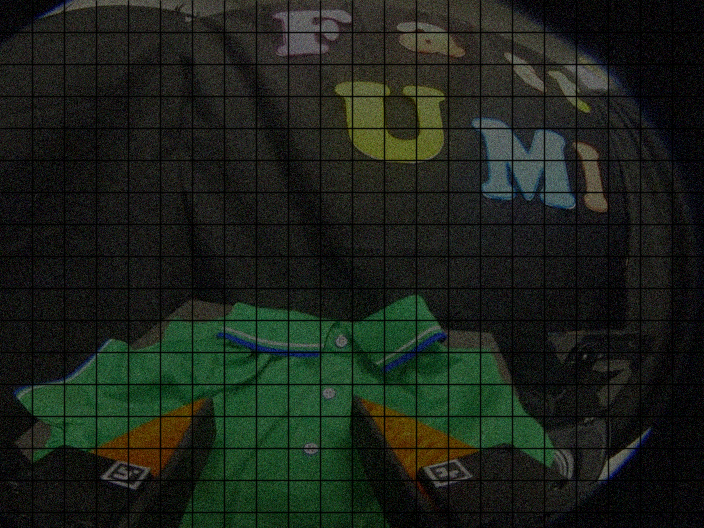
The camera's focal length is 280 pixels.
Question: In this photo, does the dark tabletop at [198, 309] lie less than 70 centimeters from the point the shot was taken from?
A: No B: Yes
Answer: B

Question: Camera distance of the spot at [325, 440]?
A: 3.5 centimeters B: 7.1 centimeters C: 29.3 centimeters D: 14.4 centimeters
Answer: D

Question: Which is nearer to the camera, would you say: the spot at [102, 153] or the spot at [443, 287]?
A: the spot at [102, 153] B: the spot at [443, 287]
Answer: A

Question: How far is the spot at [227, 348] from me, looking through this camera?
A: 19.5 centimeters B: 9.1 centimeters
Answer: A

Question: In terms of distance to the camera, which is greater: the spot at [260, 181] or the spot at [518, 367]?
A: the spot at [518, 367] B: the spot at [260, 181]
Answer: A

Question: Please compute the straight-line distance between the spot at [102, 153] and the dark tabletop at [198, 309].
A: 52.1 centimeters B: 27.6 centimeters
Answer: A

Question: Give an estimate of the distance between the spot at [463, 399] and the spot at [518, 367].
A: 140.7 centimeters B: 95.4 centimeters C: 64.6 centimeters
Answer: B

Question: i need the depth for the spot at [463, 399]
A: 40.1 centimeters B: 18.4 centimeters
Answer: B

